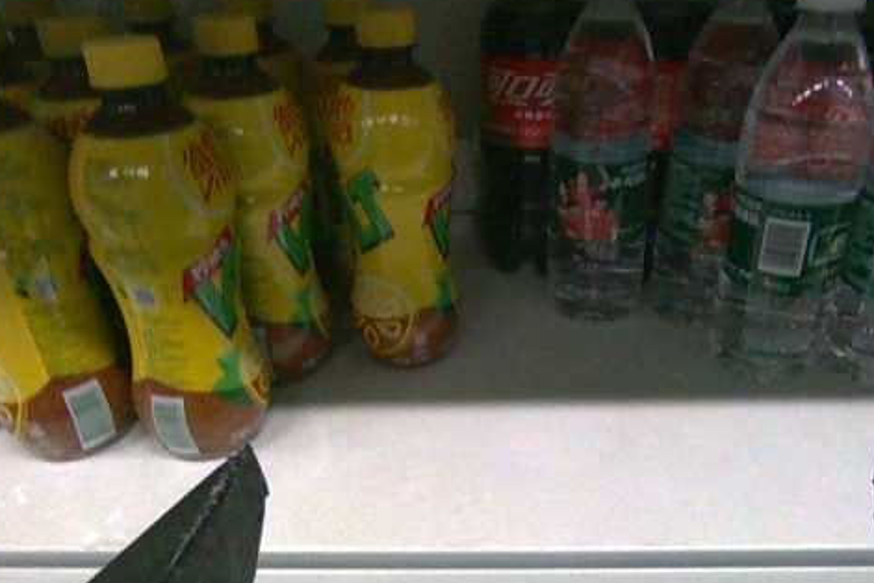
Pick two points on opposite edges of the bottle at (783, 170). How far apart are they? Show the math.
True size ≈ 6.2 cm
Endpoints: (738, 163), (859, 182)
Apparent size = √((859 − 738)² + (182 − 163)²) = 122 px
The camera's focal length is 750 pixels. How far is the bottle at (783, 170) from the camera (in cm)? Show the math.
Distance = focal length × true size / apparent size = 750 × 6.2 / 122 = 38.1 cm
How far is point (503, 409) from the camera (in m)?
0.428
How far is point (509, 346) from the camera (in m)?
0.485
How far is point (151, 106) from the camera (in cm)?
30.8
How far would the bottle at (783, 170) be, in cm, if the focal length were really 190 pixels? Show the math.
Distance = focal length × true size / apparent size = 190 × 6.2 / 122 = 9.7 cm
